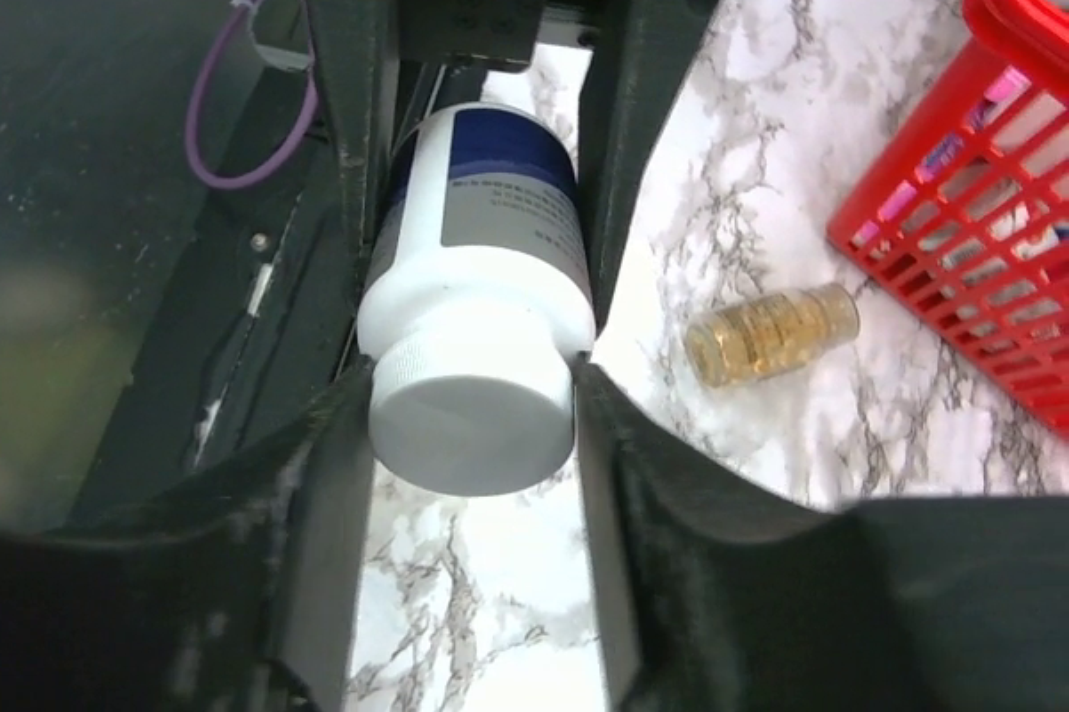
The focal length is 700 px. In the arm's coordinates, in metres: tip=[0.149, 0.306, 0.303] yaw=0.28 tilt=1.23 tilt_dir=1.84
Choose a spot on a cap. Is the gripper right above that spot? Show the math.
Cap: pixel (474, 426)
Going straight down, the gripper lands at: (476, 382)
Error right in the picture ≈ 0.000 m
Error up in the picture ≈ -0.012 m
Picture right, in the arm's axes = (cos(yaw), sin(yaw)) = (cos(0.28), sin(0.28)) = (0.961, 0.276)
Picture up, in the arm's axes = (-sin(yaw), cos(yaw)) = (-0.276, 0.961)
Move = error right × picture right + error up × picture up = 0.000 × (0.961, 0.276) + (-0.012) × (-0.276, 0.961) = (0.003, -0.012) m
New position = tip + move = (0.149, 0.306) + (0.003, -0.012) = (0.152, 0.294) m
Distance to move = √(0.003² + (-0.012)²) = 0.012 m
Lined up (within 0.02 m)? 0.012 < 0.02, so yes
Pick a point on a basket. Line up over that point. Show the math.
Basket: pixel (980, 198)
Going straight down, the gripper lands at: (476, 382)
Error right in the picture ≈ 0.248 m
Error up in the picture ≈ 0.127 m
Picture right, in the arm's axes = (cos(yaw), sin(yaw)) = (cos(0.28), sin(0.28)) = (0.961, 0.276)
Picture up, in the arm's axes = (-sin(yaw), cos(yaw)) = (-0.276, 0.961)
Move = error right × picture right + error up × picture up = 0.248 × (0.961, 0.276) + 0.127 × (-0.276, 0.961) = (0.203, 0.190) m
New position = tip + move = (0.149, 0.306) + (0.203, 0.190) = (0.352, 0.496) m
Distance to move = √(0.203² + 0.190²) = 0.278 m
Lined up before the move (within 0.02 m)? 0.278 ≥ 0.02, so no
